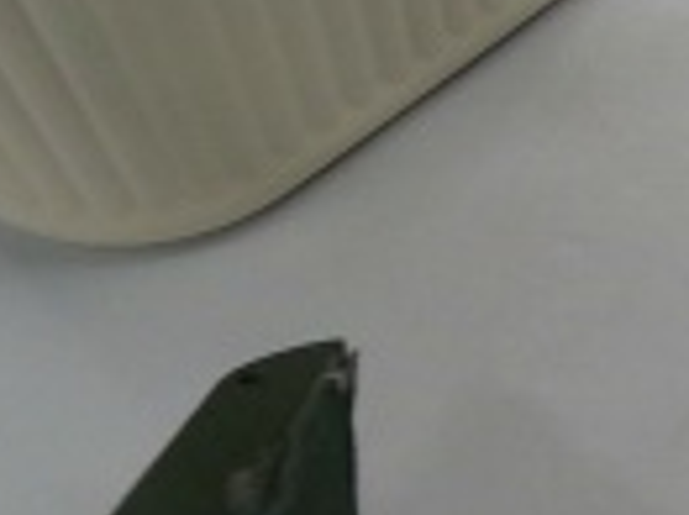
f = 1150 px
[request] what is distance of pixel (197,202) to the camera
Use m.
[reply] 0.127 m or so.
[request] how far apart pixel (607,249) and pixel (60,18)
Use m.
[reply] I get 0.058 m.
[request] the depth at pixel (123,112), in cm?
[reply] Its depth is about 11.5 cm.
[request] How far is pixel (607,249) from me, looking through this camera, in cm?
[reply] 12.2 cm from the camera.
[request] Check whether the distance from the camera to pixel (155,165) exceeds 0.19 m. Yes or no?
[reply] no
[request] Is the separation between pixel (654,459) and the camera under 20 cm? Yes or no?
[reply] yes
